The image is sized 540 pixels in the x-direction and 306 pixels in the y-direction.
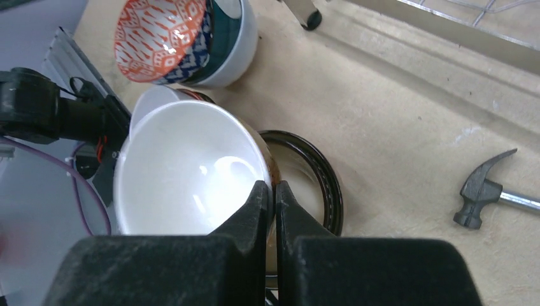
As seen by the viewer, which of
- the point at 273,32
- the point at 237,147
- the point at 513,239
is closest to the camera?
the point at 237,147

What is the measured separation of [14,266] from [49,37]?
49.6cm

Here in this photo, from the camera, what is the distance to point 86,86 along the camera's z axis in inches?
19.53

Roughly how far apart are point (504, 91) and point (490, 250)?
0.400ft

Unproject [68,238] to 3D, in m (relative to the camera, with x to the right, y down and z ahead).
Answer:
(-0.373, 0.145, 0.492)

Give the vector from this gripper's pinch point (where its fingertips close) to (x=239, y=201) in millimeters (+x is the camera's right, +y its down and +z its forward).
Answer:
(-23, 15, 37)

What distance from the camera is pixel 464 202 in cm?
21.0

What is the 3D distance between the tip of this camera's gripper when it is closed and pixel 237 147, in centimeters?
4.4

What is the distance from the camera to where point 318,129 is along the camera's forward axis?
0.284 metres

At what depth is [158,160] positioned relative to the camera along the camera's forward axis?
183 mm

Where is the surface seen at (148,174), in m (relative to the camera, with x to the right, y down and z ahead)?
(-0.084, 0.011, 0.182)

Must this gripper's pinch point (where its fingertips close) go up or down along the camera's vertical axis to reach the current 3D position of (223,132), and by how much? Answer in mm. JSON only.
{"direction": "up", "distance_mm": 31}

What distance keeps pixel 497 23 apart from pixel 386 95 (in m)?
0.096

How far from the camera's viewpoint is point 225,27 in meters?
0.247

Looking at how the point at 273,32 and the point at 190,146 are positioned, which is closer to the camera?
the point at 190,146

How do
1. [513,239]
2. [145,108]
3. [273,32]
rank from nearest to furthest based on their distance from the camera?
1. [513,239]
2. [145,108]
3. [273,32]

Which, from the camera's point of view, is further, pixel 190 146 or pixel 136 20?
pixel 136 20

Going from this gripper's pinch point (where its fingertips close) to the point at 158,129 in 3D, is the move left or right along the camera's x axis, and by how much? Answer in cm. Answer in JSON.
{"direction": "left", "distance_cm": 7.1}

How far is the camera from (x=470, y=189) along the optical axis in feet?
0.669

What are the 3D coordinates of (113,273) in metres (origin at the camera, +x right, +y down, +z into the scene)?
(-0.019, 0.014, 0.032)

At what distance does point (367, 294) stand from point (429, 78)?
255mm

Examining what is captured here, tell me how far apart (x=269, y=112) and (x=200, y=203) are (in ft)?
0.509

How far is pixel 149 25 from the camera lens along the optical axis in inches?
11.63

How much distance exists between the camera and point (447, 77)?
0.758ft

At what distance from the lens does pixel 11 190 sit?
2.085 ft

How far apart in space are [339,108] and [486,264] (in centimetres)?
17.6

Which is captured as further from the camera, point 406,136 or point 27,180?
point 27,180
